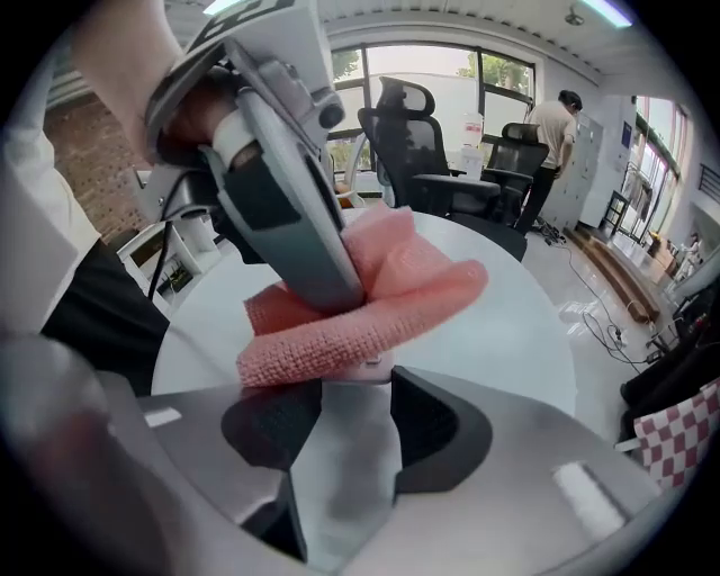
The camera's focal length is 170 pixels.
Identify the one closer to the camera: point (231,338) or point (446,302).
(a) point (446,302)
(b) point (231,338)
a
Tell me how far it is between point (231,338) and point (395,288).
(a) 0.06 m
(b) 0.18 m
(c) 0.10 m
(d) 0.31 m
b
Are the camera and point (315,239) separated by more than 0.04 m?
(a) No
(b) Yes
b
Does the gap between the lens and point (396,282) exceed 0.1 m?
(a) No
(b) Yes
a
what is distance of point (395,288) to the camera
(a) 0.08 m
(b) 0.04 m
a
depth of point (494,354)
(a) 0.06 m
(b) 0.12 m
b
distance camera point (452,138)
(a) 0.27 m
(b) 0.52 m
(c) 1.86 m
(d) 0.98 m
c
